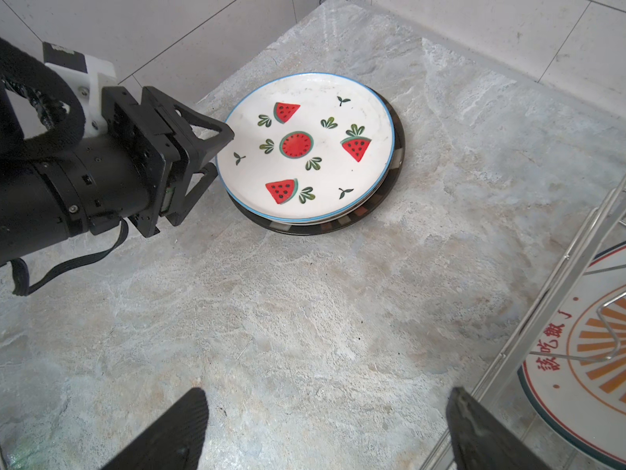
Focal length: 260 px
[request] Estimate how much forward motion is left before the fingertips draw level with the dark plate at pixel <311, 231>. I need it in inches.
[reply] 7.8
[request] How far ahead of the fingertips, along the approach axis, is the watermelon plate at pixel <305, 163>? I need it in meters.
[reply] 0.257
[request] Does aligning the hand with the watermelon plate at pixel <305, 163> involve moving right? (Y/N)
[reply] N
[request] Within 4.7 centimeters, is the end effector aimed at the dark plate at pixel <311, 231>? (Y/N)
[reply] Y
